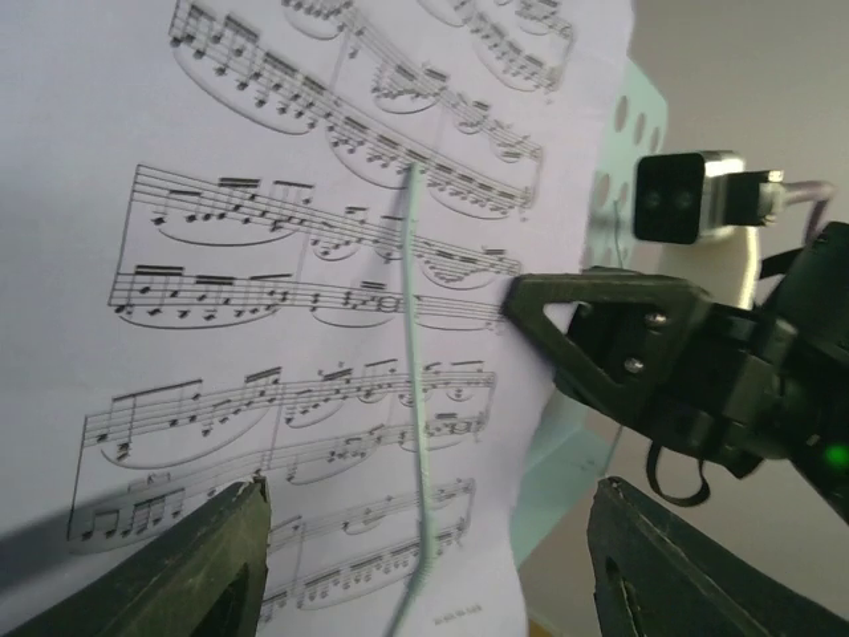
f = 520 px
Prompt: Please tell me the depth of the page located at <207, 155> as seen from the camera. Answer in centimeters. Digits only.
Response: 10.0

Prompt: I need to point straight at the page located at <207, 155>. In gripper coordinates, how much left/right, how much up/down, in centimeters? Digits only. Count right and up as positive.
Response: [-4.3, 5.8]

